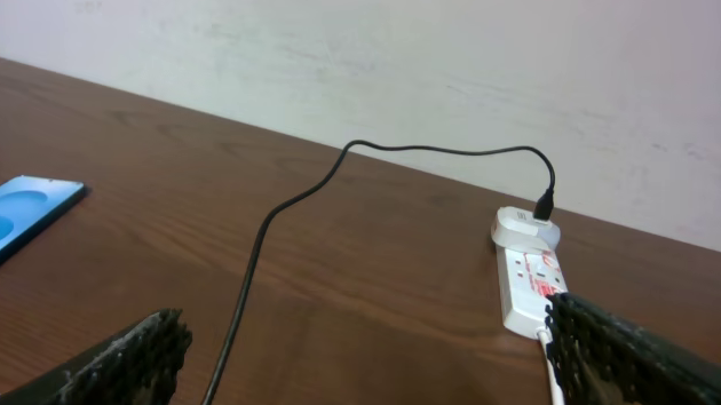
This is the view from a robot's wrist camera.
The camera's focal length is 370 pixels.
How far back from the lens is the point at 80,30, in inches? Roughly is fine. 26
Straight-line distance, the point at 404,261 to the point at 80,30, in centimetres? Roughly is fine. 73
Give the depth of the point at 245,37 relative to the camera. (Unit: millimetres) 594
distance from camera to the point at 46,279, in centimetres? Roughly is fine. 30
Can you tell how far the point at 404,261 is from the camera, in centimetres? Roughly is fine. 40
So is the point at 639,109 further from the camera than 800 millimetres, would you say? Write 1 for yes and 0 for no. 0
